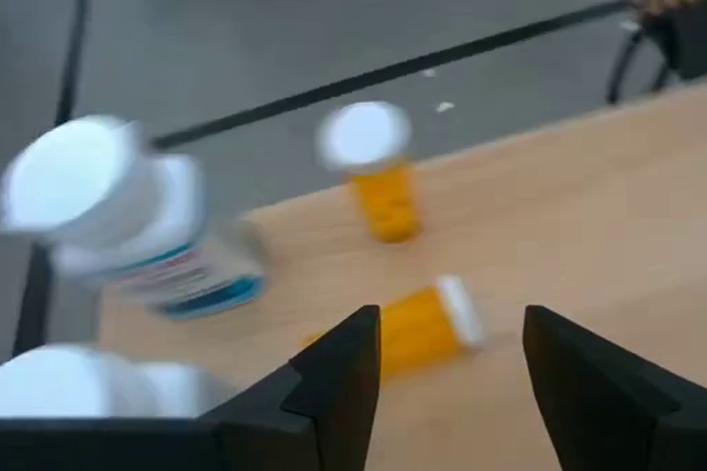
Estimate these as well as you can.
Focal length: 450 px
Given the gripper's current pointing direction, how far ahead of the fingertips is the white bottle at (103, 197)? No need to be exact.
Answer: ~2 centimeters
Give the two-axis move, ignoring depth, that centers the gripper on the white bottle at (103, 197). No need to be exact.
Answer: left 10 centimeters / up 3 centimeters
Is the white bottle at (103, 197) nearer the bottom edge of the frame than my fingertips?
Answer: no
